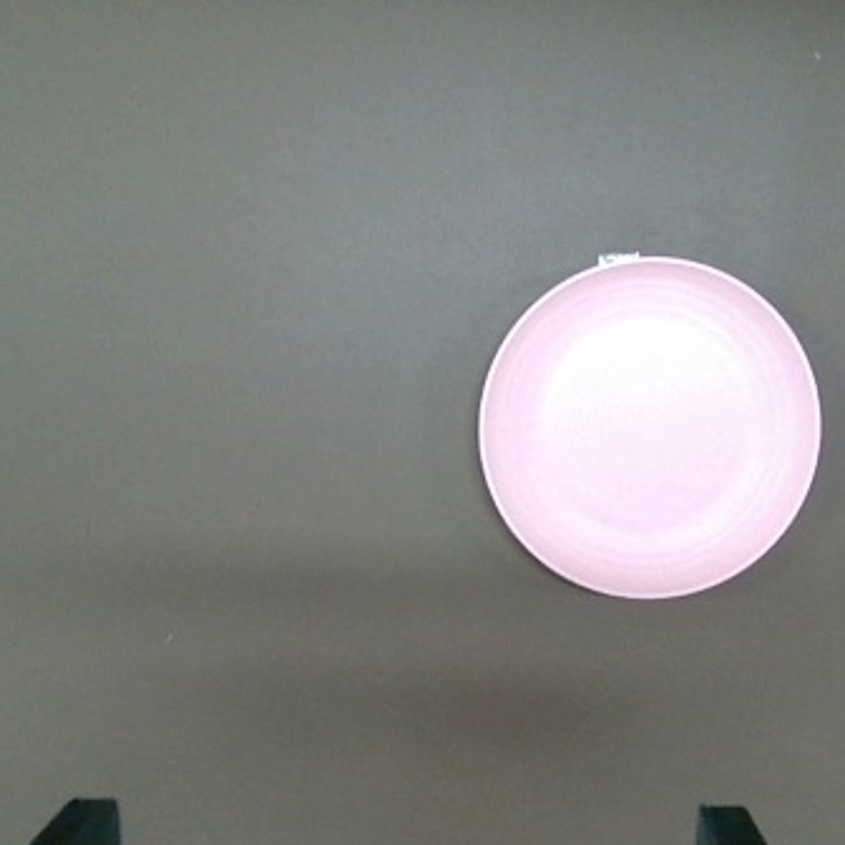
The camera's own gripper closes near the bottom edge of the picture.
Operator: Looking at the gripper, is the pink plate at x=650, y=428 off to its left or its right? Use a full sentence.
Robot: In this image, the pink plate at x=650, y=428 sits on the gripper's right.
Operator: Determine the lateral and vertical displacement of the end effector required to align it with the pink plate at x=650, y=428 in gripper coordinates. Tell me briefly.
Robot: Go 0.115 meters to the right and 0.042 meters up.
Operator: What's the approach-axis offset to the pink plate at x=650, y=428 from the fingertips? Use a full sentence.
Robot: The forward offset of the pink plate at x=650, y=428 from the gripper's fingertips along the gripper's pointing direction is 0.422 meters.
